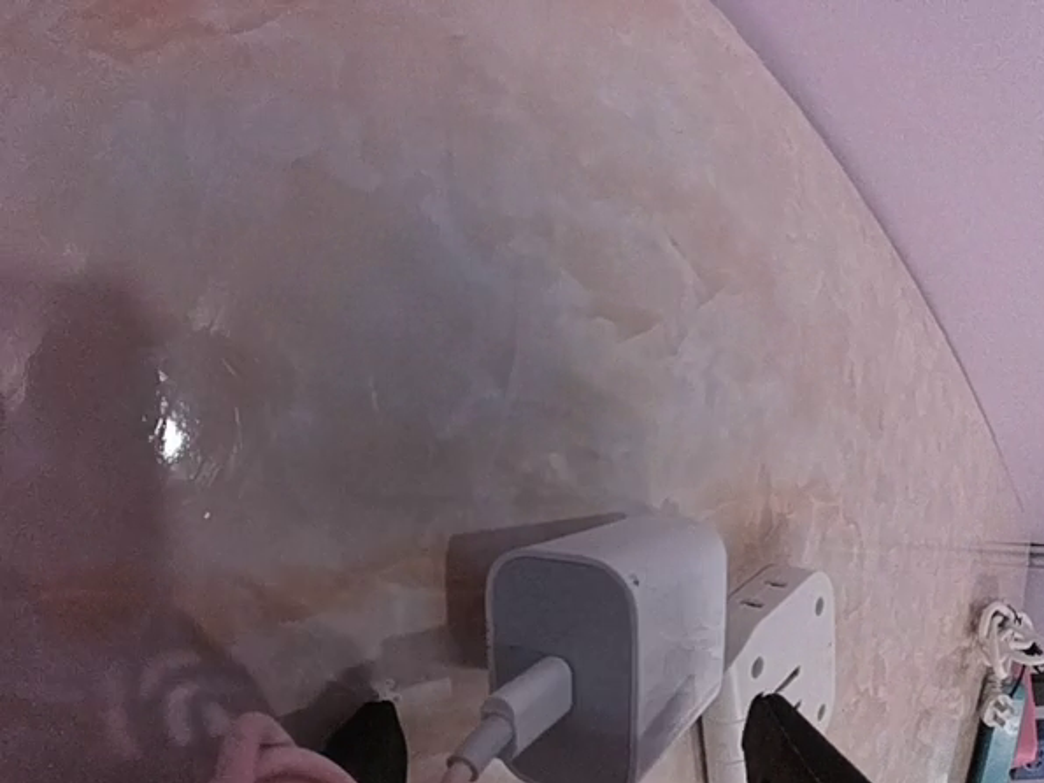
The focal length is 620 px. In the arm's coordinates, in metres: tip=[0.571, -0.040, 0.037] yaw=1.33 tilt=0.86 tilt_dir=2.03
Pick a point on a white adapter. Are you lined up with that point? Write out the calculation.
White adapter: at (622, 597)
Where the gripper would land if lowered vertically: (570, 729)
Gap right in the image ≈ -0.002 m
Gap up in the image ≈ 0.025 m
Image right, in the arm's axes = (cos(yaw), sin(yaw)) = (cos(1.33), sin(1.33)) = (0.238, 0.971)
Image up, in the arm's axes = (-sin(yaw), cos(yaw)) = (-0.971, 0.238)
Move = gap right × image right + gap up × image up = -0.002 × (0.238, 0.971) + 0.025 × (-0.971, 0.238) = (-0.025, 0.004) m
New position = tip + move = (0.571, -0.040) + (-0.025, 0.004) = (0.546, -0.036) m
Distance to move = √((-0.025)² + 0.004²) = 0.025 m
Lined up (within 0.02 m)? 0.025 ≥ 0.02, so no
